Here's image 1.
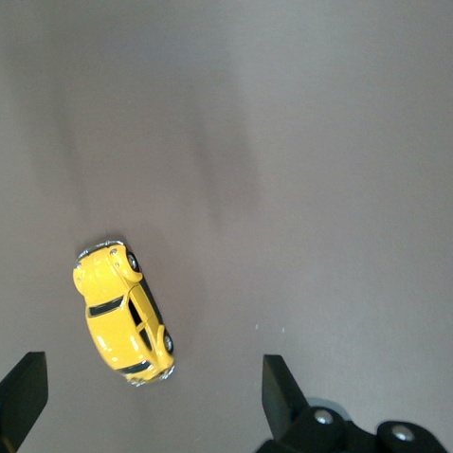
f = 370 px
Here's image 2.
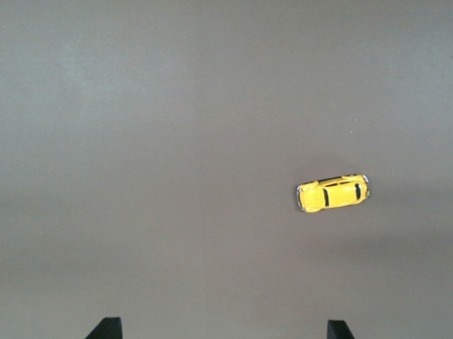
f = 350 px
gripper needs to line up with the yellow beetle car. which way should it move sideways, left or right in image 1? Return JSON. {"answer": "left"}
